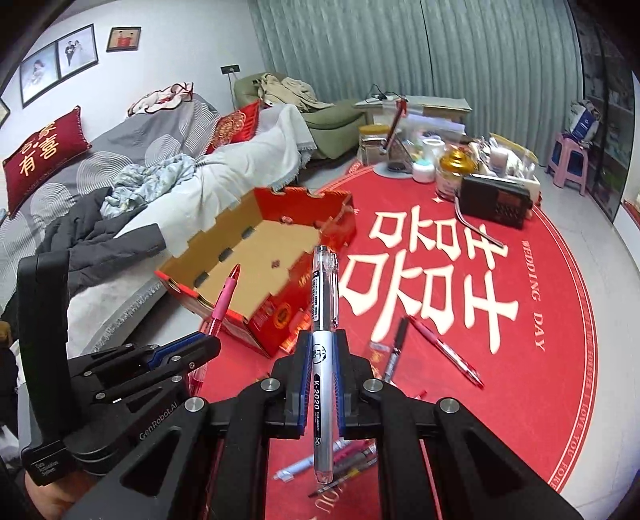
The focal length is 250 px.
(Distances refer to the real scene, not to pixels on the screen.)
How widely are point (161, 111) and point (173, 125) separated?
14.3cm

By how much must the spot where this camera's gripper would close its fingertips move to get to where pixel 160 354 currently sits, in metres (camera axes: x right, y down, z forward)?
(-0.120, 0.023, 0.017)

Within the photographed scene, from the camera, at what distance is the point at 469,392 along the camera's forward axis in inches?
8.89

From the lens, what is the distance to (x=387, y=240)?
444 mm

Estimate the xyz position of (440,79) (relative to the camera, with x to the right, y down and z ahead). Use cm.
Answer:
(106.7, -176.4, 152.2)

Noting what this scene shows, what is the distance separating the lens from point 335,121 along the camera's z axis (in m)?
1.691

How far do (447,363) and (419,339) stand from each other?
1.92 inches

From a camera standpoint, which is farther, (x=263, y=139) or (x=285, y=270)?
(x=263, y=139)

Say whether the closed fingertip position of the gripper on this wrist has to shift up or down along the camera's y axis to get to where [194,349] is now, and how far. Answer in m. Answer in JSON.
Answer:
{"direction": "down", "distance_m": 0.019}

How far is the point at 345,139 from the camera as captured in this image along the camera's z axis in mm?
1819

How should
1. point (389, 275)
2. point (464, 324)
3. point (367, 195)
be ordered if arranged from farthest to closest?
point (367, 195) → point (389, 275) → point (464, 324)

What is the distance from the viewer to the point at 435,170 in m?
0.563

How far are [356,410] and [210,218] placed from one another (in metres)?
1.121

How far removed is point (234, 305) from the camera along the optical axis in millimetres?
394

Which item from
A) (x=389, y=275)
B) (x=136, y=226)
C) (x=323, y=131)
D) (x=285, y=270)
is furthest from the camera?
(x=323, y=131)

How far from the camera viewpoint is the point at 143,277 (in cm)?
77.4

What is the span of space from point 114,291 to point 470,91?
2828mm

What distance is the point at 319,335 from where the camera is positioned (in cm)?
11.9

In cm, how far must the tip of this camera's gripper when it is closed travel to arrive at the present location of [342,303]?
23.1

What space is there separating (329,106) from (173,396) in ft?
7.870

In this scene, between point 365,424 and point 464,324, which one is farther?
point 464,324

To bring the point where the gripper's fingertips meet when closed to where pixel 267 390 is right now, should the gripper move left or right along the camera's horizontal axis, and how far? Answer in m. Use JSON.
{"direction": "left", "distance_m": 0.020}

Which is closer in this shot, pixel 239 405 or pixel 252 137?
pixel 239 405

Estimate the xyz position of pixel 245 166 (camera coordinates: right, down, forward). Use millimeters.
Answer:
(-401, -553, 1147)

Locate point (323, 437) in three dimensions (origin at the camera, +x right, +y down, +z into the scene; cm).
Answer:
(0.0, 7.5, 9.4)

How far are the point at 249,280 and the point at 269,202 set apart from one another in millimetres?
197

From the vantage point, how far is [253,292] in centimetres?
40.6
